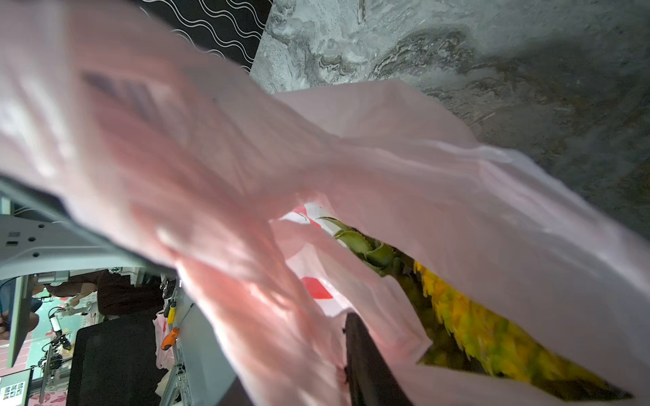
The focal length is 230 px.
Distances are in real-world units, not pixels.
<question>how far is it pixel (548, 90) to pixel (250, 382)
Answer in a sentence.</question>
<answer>The segment joining pixel (548, 90) and pixel (250, 382) has a length of 10.9 inches.</answer>
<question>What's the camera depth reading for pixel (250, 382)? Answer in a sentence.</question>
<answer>Pixel (250, 382) has a depth from the camera of 2.4 inches.</answer>
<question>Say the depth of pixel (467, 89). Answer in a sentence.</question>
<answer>Pixel (467, 89) is at a depth of 9.0 inches.</answer>
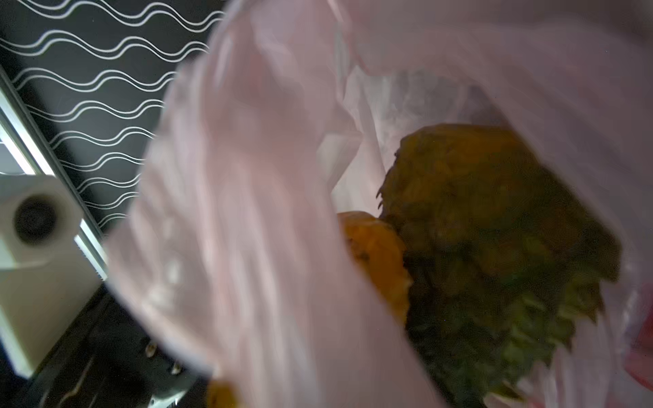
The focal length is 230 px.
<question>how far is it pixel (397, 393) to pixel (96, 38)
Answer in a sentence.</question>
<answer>The segment joining pixel (397, 393) and pixel (96, 38) has a length of 18.3 inches.</answer>
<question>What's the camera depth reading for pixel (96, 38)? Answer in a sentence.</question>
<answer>Pixel (96, 38) has a depth from the camera of 11.8 inches.</answer>
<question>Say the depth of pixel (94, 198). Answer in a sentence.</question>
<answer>Pixel (94, 198) is at a depth of 16.2 inches.</answer>
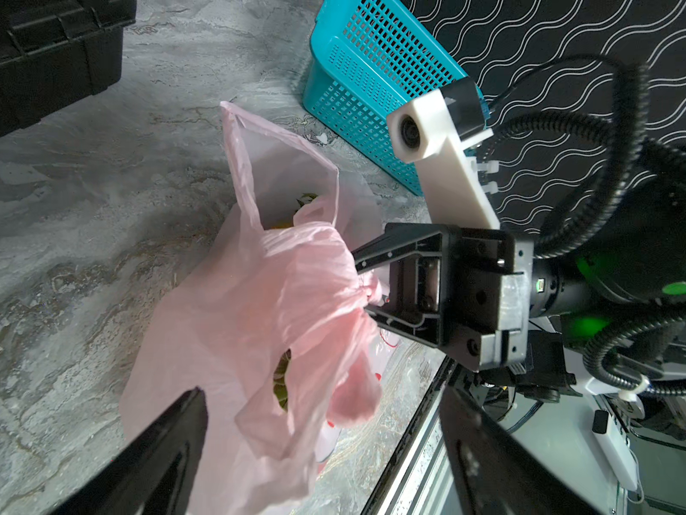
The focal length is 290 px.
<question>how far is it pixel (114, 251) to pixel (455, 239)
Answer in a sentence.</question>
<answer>The segment joining pixel (114, 251) and pixel (455, 239) has a length of 11.9 inches.</answer>
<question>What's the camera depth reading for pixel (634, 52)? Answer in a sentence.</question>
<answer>Pixel (634, 52) has a depth from the camera of 17.5 inches.</answer>
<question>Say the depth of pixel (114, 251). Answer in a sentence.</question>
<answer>Pixel (114, 251) is at a depth of 10.5 inches.</answer>
